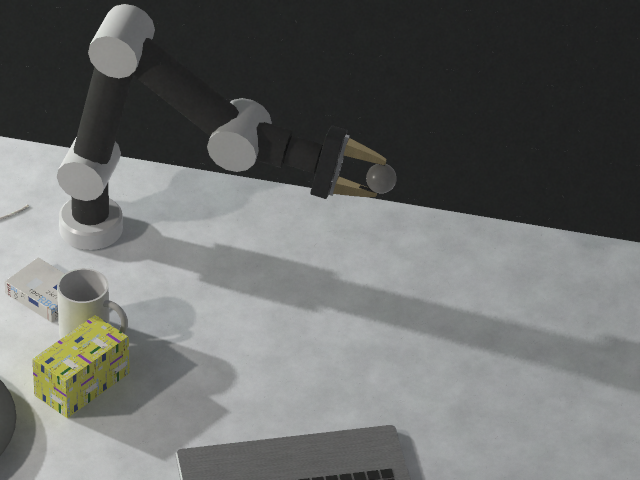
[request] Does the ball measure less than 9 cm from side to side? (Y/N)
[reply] Y.
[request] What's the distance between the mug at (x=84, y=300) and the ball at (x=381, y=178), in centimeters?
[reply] 47 cm.
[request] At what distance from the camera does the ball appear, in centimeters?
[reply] 378 cm.
